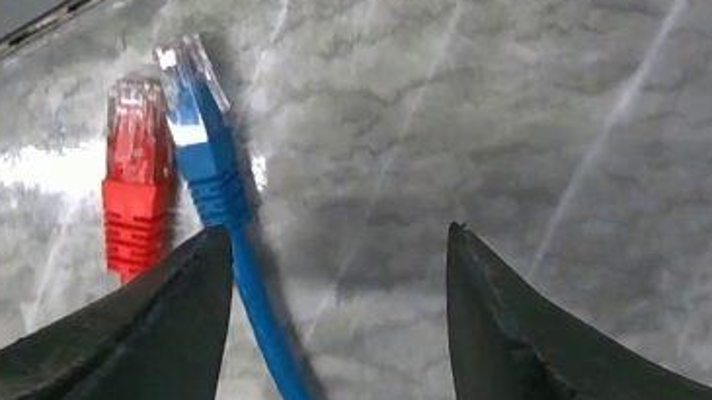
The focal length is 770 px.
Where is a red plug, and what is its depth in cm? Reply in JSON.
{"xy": [135, 149], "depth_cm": 16.6}
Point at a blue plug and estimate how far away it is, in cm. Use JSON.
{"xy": [192, 110], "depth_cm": 16.3}
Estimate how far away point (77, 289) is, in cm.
18.5
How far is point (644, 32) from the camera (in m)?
0.158
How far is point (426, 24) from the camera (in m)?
0.162
